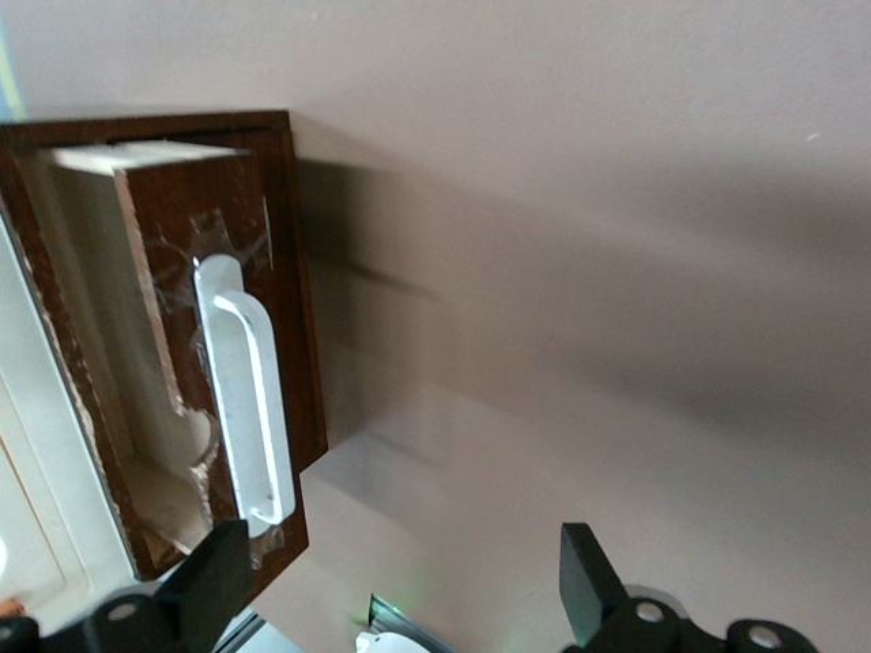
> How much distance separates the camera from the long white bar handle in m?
0.34m
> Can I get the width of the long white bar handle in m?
0.04m
